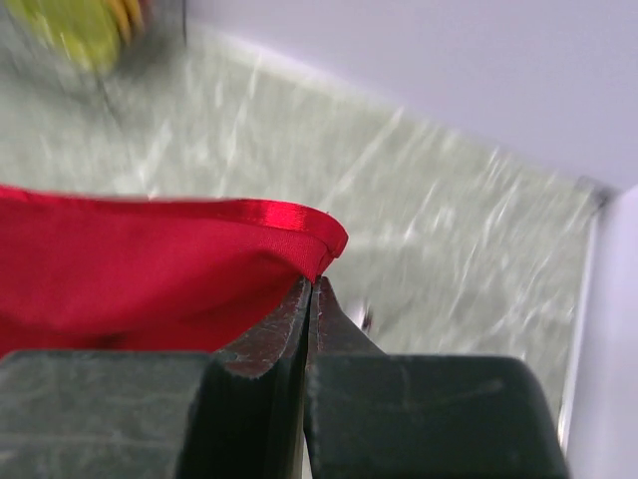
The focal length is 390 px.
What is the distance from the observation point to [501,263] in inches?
22.13

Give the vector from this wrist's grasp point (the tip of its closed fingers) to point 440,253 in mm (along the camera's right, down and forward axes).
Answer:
(167, 5, 408)

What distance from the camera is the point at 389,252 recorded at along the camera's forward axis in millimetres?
551

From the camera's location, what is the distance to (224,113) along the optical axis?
0.604 metres

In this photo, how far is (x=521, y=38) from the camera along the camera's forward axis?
1.486 feet

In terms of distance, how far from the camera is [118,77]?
60.8 cm

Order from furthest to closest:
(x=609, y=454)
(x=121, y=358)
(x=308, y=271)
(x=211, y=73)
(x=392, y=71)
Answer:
(x=211, y=73)
(x=392, y=71)
(x=609, y=454)
(x=308, y=271)
(x=121, y=358)

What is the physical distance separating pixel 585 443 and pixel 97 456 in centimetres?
61.6

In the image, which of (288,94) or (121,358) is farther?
(288,94)

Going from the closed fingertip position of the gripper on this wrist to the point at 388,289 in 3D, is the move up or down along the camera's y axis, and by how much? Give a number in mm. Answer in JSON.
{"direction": "down", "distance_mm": 53}

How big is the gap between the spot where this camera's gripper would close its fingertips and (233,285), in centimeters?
3.1

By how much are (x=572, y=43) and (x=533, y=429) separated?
0.537m

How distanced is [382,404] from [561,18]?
0.523 m

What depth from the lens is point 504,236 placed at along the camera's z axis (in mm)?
578

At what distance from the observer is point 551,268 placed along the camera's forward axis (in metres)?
0.568

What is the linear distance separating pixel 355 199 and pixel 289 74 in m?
0.242

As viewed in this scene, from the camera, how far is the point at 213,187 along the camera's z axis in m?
0.560

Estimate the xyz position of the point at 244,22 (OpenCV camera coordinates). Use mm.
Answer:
(-124, -326, 591)

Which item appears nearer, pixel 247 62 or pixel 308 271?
pixel 308 271

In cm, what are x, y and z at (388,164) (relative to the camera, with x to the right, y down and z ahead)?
(9.4, -11.2, 60.0)

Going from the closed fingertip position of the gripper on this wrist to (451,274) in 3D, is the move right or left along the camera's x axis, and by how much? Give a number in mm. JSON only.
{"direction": "right", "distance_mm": 180}

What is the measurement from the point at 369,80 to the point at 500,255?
1.077ft

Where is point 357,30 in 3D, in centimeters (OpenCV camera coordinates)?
(4.2, -28.1, 52.9)

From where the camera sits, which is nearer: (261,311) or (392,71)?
(261,311)

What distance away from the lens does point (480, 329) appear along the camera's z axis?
0.526 m

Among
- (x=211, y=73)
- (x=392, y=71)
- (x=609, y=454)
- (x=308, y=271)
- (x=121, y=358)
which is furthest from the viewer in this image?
(x=211, y=73)

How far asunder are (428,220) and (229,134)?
0.323m
